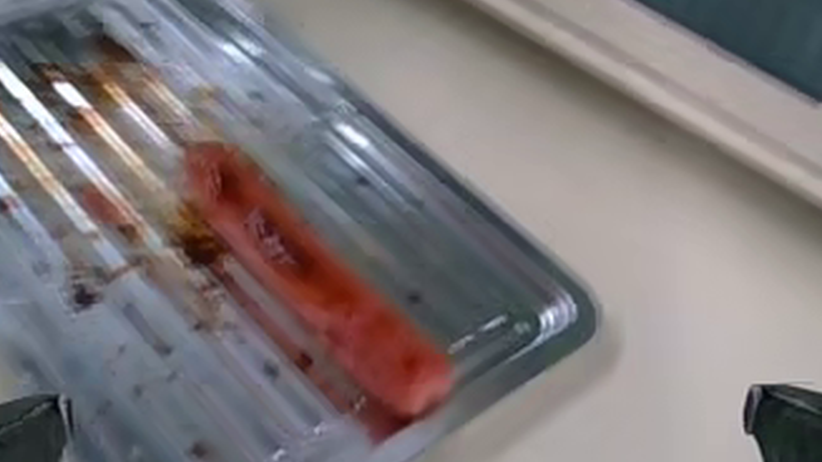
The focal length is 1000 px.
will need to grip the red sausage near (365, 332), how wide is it 0.7 inches
